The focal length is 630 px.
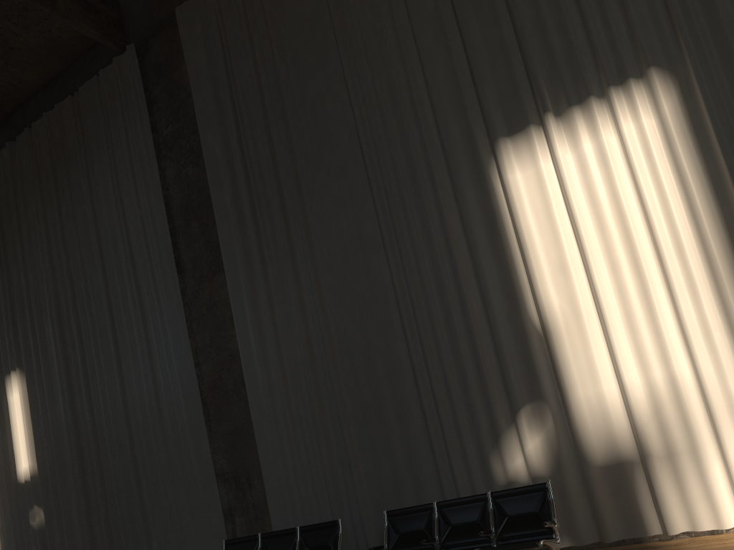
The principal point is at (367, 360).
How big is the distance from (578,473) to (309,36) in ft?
21.1

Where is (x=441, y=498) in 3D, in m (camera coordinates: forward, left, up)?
(7.19, -0.86, -1.58)

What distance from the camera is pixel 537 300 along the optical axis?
6.59 meters

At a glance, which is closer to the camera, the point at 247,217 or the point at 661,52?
the point at 661,52

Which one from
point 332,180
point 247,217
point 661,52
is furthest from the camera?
point 247,217

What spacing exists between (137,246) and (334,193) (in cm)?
372

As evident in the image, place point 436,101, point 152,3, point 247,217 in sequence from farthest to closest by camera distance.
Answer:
1. point 152,3
2. point 247,217
3. point 436,101

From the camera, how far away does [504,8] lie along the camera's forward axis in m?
6.93

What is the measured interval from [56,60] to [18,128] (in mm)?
1789

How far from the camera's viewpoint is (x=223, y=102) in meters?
9.02

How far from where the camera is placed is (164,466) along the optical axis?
9.49 meters

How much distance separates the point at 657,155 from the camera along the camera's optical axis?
6068mm

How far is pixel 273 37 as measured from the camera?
8623 mm

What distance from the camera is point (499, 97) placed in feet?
22.7

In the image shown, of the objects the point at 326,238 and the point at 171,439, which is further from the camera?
the point at 171,439

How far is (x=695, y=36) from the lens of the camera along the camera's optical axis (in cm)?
593

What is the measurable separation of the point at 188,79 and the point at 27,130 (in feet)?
13.1

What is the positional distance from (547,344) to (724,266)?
5.77ft

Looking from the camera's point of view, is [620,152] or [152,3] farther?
[152,3]

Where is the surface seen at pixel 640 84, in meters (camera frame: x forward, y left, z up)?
(6.20, -2.69, 2.71)

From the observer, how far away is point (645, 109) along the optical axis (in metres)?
6.15

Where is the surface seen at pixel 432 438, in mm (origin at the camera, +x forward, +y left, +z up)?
(7160, -745, -893)

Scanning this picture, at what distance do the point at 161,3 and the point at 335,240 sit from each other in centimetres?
546
